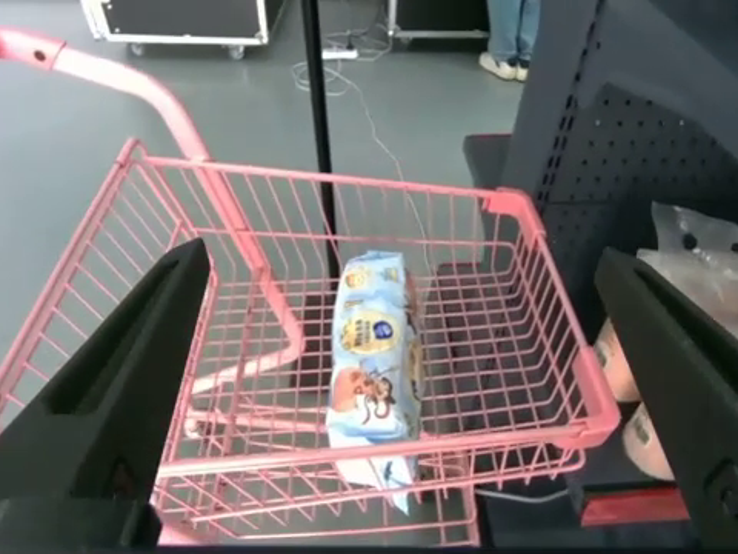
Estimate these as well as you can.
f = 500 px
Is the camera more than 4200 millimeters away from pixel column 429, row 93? no
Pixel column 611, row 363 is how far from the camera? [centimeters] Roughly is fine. 61 centimeters, roughly.
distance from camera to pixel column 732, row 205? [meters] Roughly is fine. I'd estimate 0.65 meters.
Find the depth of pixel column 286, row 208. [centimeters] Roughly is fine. Around 165 centimeters.
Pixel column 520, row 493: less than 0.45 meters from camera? no
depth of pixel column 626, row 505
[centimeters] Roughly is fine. Somewhere near 55 centimeters.
